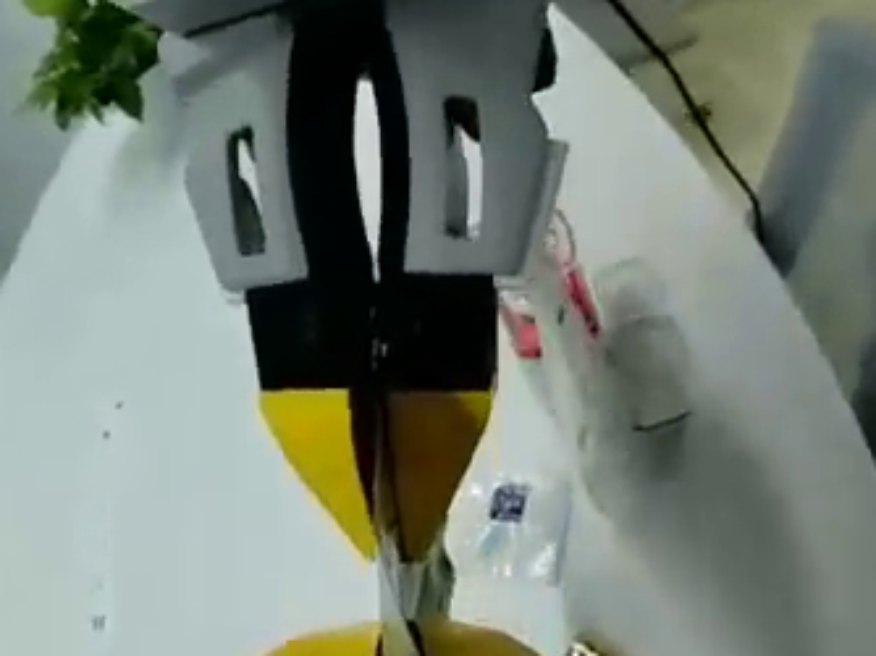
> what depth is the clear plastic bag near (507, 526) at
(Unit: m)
0.309
